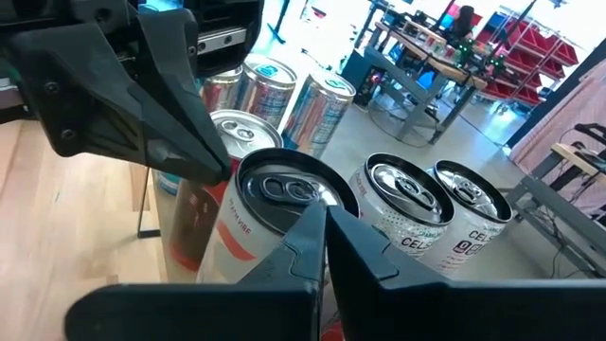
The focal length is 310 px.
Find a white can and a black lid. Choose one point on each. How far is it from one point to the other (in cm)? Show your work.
White can: pixel (407, 207), depth ≈ 15.0 cm
Black lid: pixel (404, 186), depth ≈ 16.6 cm
Offset across the image ≈ 1.0 cm
Depth offset = 16.6 − 15.0 = 1.6 cm
Straight-line distance = √(offset across the image² + depth offset²) = √(1.0² + 1.6²) = 1.9 cm
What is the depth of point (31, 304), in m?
0.311
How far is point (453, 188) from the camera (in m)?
0.190
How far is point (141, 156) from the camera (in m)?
0.133
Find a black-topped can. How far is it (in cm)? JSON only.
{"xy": [282, 180], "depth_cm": 13.2}
